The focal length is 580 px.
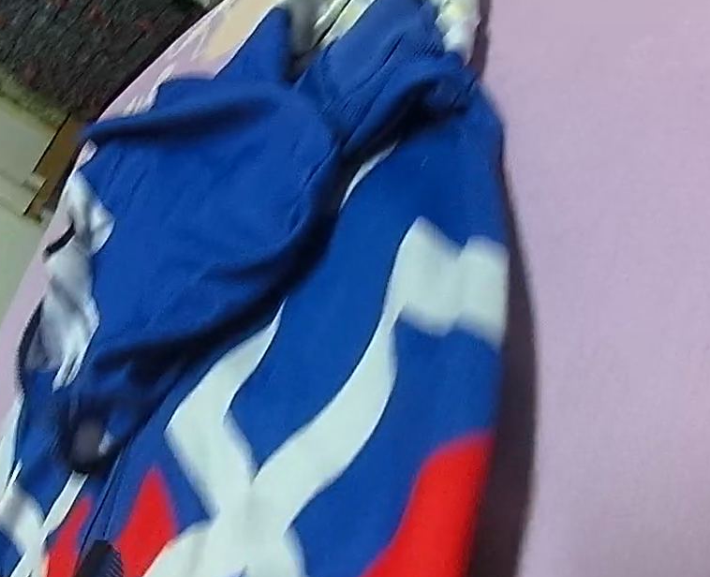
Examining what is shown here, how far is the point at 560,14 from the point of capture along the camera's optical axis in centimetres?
22.0

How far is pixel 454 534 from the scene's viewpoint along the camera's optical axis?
0.103 m

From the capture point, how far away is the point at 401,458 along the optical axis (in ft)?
0.430

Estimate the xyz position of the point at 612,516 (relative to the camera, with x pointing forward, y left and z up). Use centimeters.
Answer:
(10.5, -5.5, -4.4)

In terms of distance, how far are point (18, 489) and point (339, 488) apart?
0.743ft

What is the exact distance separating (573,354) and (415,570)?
0.065 m

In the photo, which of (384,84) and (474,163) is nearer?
(474,163)

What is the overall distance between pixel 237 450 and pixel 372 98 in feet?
0.474

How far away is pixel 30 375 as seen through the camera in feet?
1.015

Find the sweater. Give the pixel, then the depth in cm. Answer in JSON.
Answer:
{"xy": [318, 404], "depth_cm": 16.6}

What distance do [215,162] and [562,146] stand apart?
0.551 feet

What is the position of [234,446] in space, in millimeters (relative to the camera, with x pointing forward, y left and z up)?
(175, 38, -50)

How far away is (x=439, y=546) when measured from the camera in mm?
103

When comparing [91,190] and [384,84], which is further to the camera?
[91,190]

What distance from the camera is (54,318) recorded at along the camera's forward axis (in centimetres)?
31.7

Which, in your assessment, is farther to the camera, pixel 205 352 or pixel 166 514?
pixel 205 352

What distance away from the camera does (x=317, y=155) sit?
21.8cm

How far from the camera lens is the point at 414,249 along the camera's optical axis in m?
0.167
